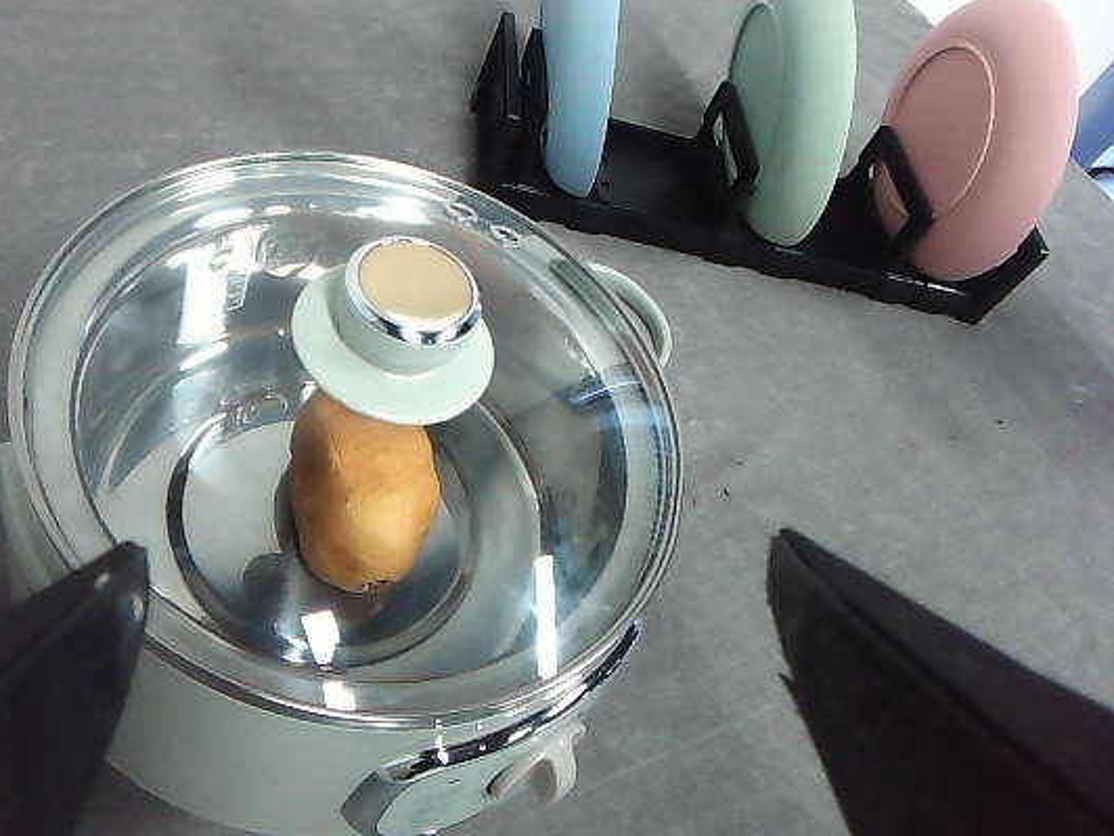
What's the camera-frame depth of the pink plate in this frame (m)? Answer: It's about 0.618 m away.
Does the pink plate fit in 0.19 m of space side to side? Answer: yes
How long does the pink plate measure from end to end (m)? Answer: Around 0.170 m long.
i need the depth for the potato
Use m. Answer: That's 0.365 m.
